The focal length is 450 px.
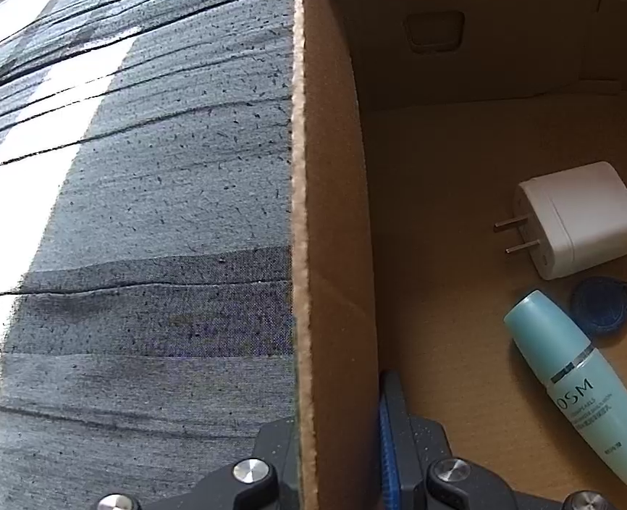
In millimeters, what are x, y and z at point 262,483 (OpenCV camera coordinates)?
(-10, 42, 74)

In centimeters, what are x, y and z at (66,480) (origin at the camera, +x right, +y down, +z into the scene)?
(-12.5, 10.9, 17.5)

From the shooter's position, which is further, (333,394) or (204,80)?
(204,80)

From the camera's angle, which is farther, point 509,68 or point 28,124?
point 28,124

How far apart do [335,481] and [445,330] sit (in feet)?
0.39

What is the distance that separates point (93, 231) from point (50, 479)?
0.14 metres

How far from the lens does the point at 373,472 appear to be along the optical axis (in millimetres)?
93

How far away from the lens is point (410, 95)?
230 millimetres

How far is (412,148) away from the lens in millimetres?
223

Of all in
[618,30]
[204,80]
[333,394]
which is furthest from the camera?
[204,80]

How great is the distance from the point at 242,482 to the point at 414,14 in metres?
0.20

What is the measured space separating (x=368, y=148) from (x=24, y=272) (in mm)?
223

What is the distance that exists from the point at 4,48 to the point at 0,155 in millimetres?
242

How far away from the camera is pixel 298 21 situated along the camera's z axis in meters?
0.12

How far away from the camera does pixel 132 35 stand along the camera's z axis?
0.35 meters

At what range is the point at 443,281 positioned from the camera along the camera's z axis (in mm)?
188

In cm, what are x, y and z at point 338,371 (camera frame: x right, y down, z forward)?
(0.5, 2.3, 8.5)

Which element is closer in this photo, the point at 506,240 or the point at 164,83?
the point at 506,240

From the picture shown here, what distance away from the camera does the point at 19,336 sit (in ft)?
0.72

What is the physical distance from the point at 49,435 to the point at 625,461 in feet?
0.86

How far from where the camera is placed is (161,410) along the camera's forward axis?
0.18 metres

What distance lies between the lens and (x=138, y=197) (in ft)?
0.81

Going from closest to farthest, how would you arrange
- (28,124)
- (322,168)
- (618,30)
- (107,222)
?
(322,168) → (618,30) → (107,222) → (28,124)
